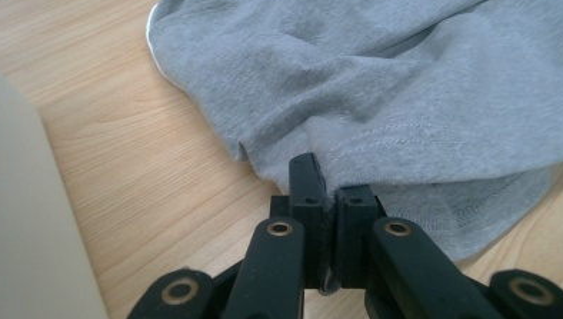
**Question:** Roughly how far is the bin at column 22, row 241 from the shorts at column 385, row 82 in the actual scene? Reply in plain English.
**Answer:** Somewhere around 17.7 cm.

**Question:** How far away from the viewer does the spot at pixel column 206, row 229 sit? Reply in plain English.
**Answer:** Approximately 16.9 cm.

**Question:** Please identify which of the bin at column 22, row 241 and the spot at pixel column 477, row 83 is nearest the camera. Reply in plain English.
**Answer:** The bin at column 22, row 241 is in front.

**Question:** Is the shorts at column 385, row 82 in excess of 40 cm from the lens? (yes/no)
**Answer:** no

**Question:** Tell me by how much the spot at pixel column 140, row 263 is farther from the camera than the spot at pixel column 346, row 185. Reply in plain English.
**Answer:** That's about 6.8 cm.

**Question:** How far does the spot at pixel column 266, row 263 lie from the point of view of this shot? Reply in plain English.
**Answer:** Depth: 6.2 cm.

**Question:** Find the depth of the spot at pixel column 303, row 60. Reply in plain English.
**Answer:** 17.5 cm, roughly.

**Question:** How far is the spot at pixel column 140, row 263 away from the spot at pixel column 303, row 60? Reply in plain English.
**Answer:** Just about 14.0 cm.

